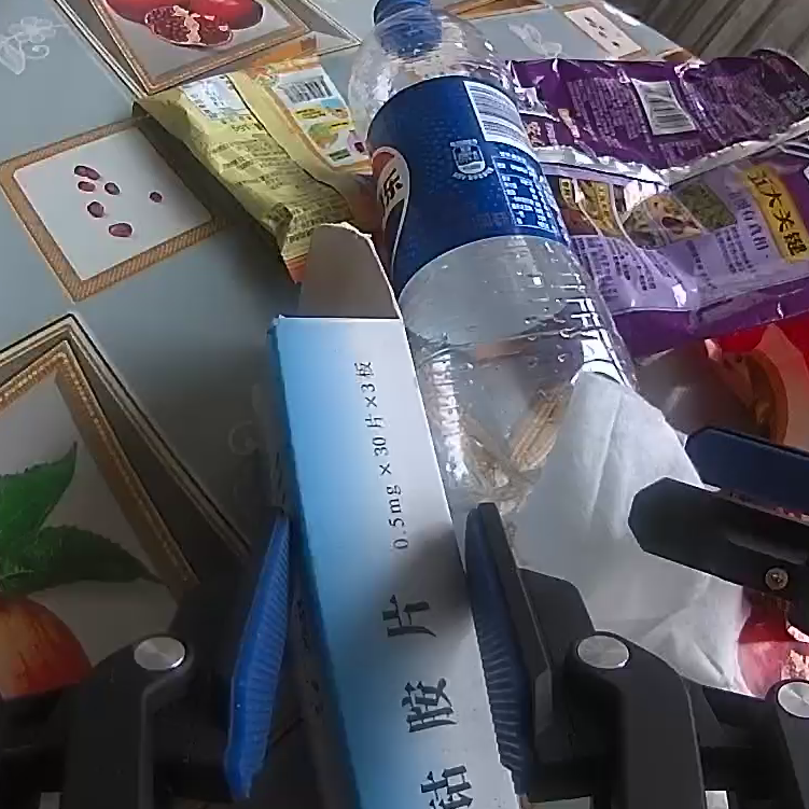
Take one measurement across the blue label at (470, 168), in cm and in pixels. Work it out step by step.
True span ≈ 5.4 cm
Opposite edges: (377, 198), (531, 150)
Span in the image = √((531 − 377)² + (198 − 150)²) = 161 px
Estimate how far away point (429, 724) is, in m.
0.103
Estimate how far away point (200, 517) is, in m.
0.178
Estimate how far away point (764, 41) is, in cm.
120.3
